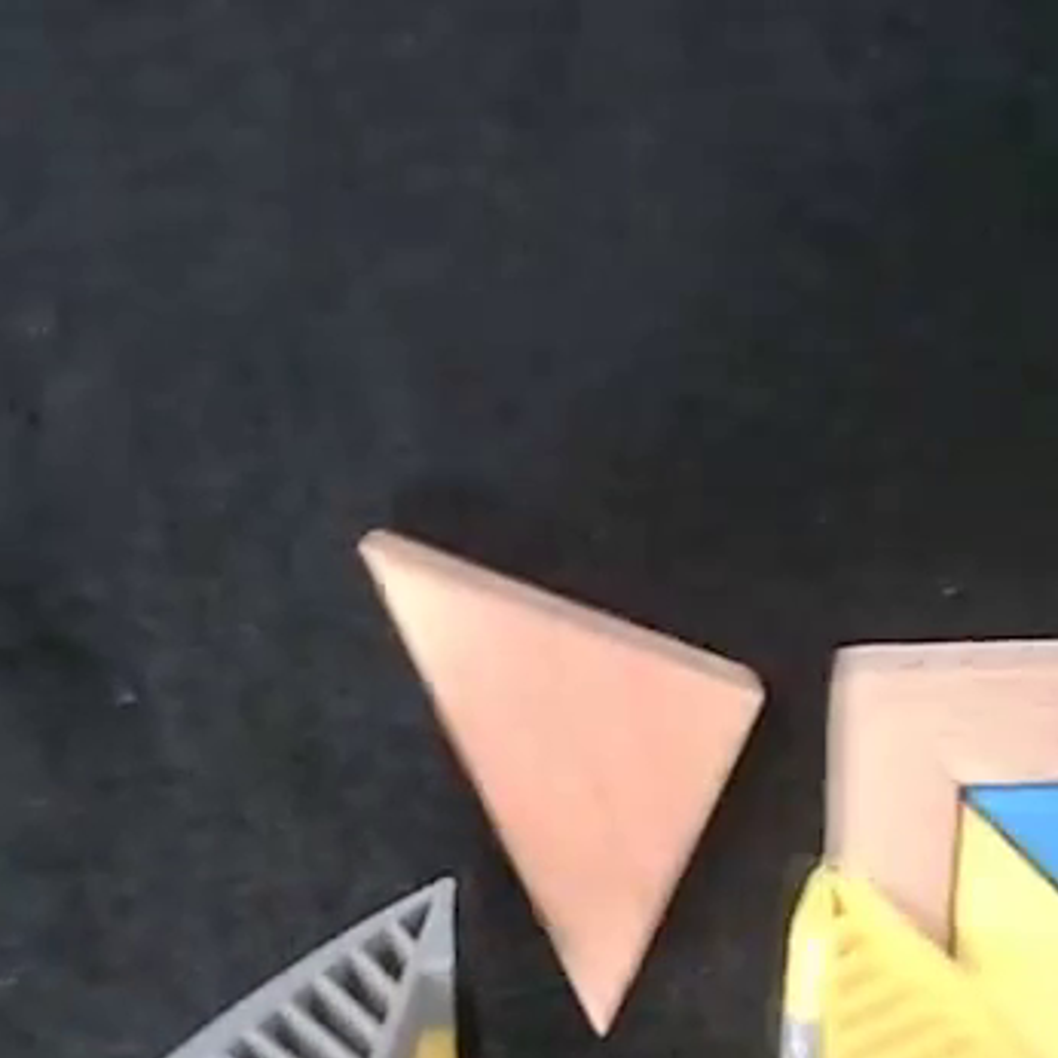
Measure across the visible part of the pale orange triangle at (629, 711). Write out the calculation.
Actual span ~ 2.5 cm
Edges: (476, 788), (730, 661)
Span in the image = sqrt((730 - 476)**2 + (788 - 661)**2) = 284 px
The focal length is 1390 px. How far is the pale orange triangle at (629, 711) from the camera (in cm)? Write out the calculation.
Distance from the camera = focal length * actual span / span in the image = 1390 * 2.5 / 284 = 12.2 cm
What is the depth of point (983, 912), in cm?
12.2
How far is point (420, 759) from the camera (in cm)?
12.1
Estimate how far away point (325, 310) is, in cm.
11.2
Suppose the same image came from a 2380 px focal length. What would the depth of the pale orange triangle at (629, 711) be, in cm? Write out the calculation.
Distance from the camera = focal length * actual span / span in the image = 2380 * 2.5 / 284 = 21.0 cm
